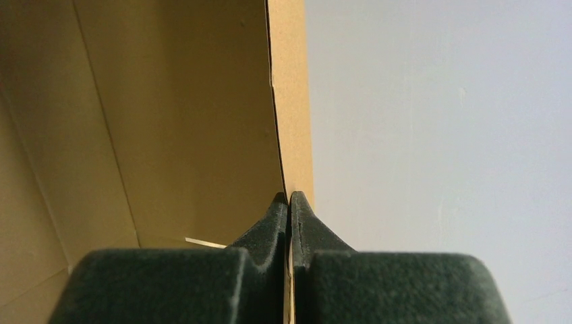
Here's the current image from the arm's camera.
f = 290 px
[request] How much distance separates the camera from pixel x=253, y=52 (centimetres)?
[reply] around 17 cm
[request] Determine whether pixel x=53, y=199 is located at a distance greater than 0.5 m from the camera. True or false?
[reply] false
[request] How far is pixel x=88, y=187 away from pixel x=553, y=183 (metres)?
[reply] around 0.54 m
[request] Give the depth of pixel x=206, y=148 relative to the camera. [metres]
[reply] around 0.21 m
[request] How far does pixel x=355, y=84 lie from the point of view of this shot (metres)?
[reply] around 0.48 m
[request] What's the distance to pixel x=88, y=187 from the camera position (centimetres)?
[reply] around 22 cm
